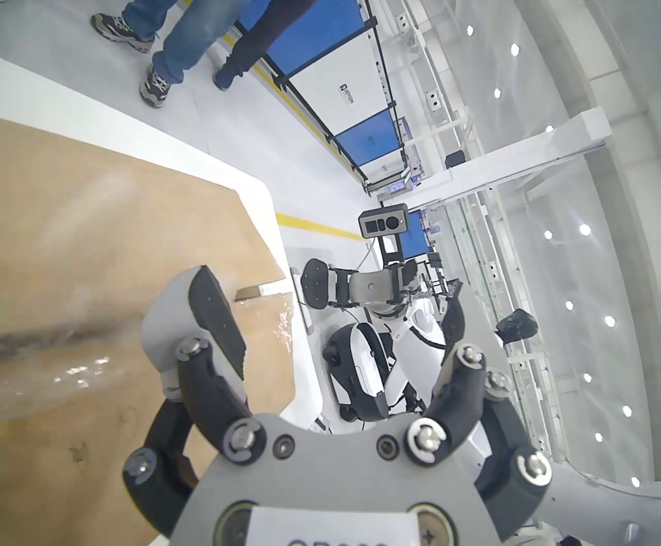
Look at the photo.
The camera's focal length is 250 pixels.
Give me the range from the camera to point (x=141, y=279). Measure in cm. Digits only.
15.0
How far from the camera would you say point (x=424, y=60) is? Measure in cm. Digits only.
419.9
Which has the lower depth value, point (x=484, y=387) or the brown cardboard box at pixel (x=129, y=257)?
point (x=484, y=387)
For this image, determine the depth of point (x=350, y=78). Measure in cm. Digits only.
271.7
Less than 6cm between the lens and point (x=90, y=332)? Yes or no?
No
